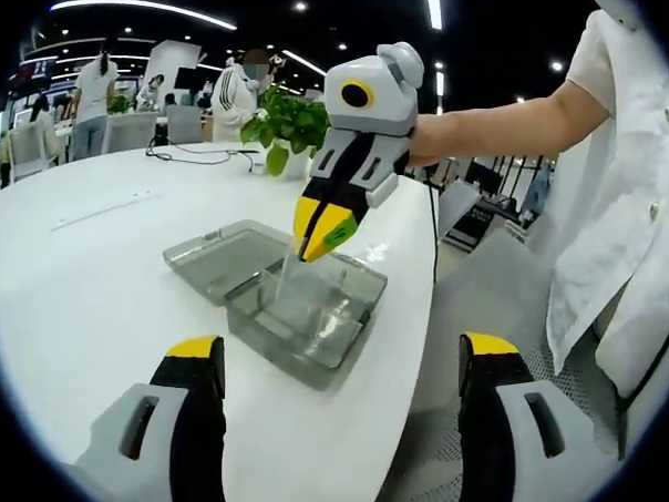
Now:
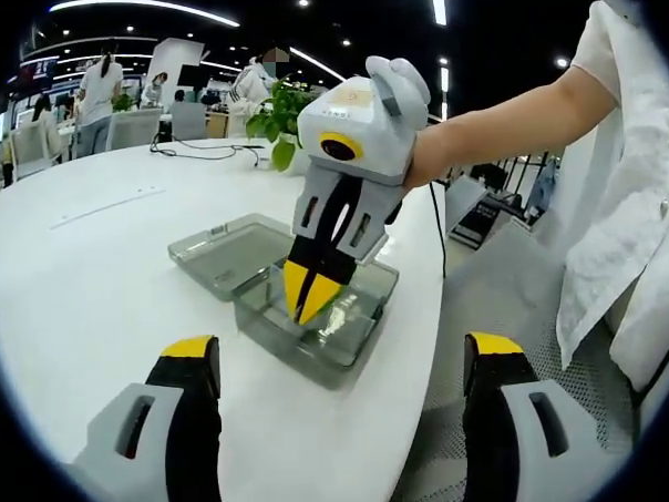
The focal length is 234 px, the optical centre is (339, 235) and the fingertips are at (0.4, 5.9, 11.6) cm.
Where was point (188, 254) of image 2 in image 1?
[183, 259]
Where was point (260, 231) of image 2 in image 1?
[253, 236]
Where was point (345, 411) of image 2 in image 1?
[333, 412]
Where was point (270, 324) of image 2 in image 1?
[261, 328]
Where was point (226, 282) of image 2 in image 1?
[219, 287]
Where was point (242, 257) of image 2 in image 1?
[234, 262]
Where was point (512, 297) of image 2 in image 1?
[501, 303]
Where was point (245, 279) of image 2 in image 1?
[237, 284]
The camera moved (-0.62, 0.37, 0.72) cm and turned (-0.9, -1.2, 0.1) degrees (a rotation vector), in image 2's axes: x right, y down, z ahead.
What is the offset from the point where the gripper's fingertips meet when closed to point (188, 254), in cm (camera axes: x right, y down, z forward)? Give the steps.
Same point in image 1: (183, 259)
Lens distortion: too large to triangulate
Estimated depth ≈ 22.6 cm
Right of the camera ≈ -17.2 cm
Down from the camera ≈ 2.1 cm
From the fingertips = (right, down, depth) - fingertips = (-17.2, 2.1, 22.6) - (0.4, 5.9, 11.6) = (-17.6, -3.8, 11.0) cm
Between the fingers? no
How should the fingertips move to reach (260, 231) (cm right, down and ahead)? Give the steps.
Same point in image 1: (253, 236)
Lens distortion: small
Without the rotation = (253, 236) rotated by (0.9, 1.2, -0.1) degrees = (259, 232)
Shift in x = 259 - 260 = -1 px, too small to triangulate
Estimated depth ≈ 32.3 cm
Right of the camera ≈ -11.3 cm
Down from the camera ≈ -0.7 cm
From the fingertips = (right, down, depth) - fingertips = (-11.3, -0.7, 32.3) - (0.4, 5.9, 11.6) = (-11.7, -6.6, 20.7) cm
Between the fingers? no
